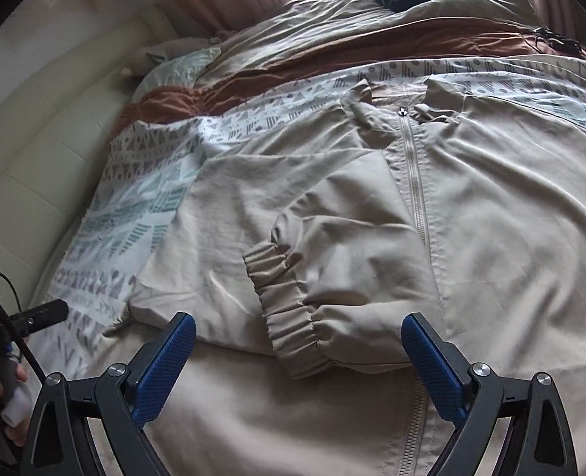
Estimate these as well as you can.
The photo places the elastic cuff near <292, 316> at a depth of 158 mm.
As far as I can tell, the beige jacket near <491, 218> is 177 mm from the camera.
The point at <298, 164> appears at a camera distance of 303 mm.
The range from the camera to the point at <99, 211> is 628 mm.
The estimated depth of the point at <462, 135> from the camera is 247 mm.
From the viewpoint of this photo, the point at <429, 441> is 105 mm away.
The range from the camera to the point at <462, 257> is 167 mm.
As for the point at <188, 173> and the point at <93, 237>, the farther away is the point at <93, 237>.
